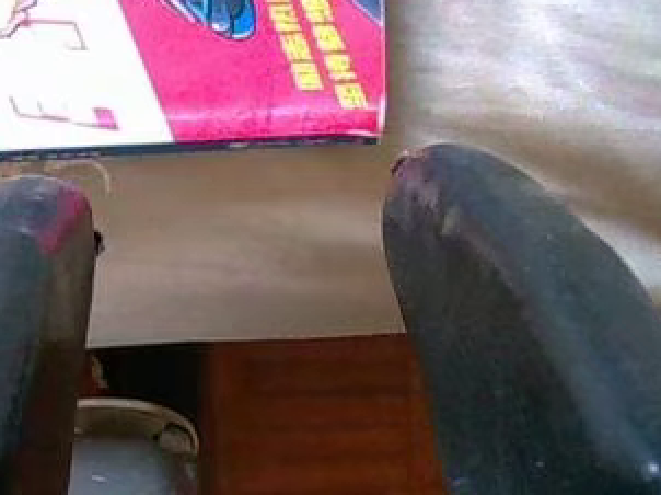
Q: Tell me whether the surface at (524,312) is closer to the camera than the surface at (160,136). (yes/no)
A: yes
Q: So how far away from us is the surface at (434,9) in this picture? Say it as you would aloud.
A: two hundred twenty-eight millimetres
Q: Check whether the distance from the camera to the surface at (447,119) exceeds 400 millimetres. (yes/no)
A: no
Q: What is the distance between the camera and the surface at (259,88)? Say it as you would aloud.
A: two hundred seventeen millimetres
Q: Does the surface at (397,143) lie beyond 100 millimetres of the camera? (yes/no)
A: yes
